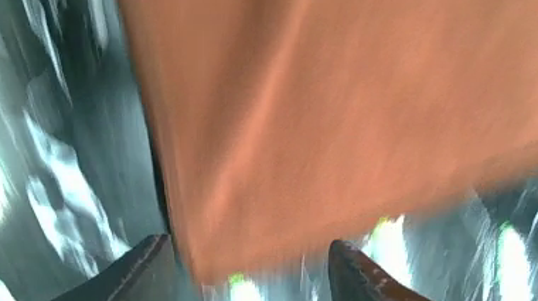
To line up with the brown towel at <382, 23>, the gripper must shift right.
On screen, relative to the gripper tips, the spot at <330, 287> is lower.
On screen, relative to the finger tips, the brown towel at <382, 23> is higher.
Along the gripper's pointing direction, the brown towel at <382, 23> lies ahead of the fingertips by 0.124 m.
